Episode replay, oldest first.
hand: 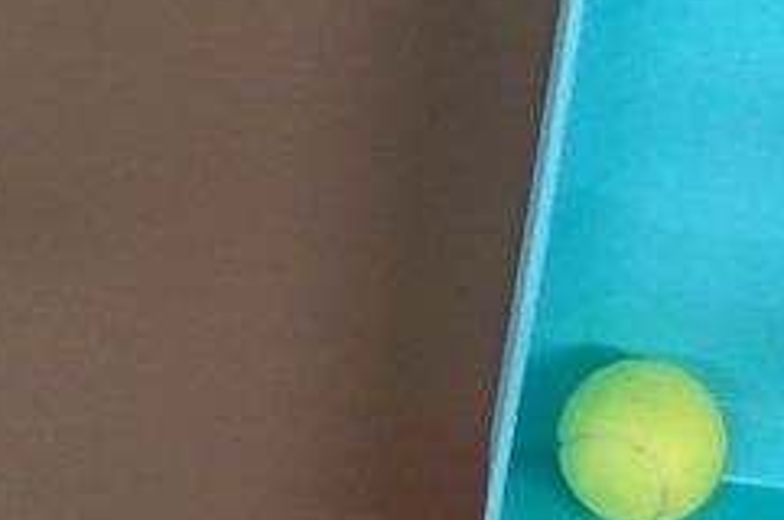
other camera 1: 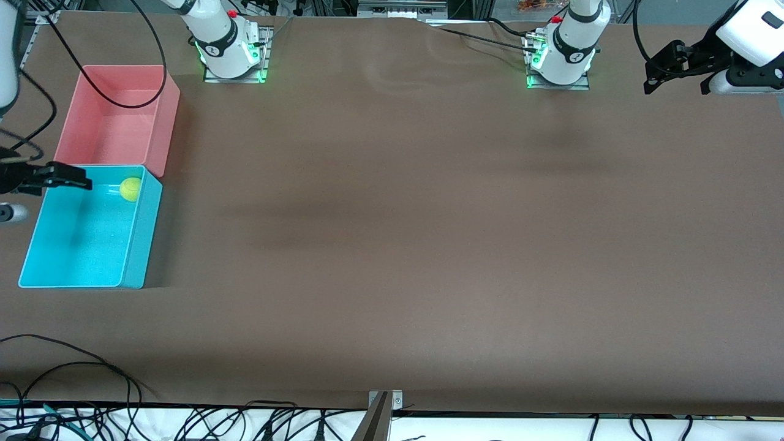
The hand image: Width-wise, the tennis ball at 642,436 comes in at 6.4 centimetres.
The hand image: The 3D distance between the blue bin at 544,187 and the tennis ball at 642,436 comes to 12.3 centimetres.
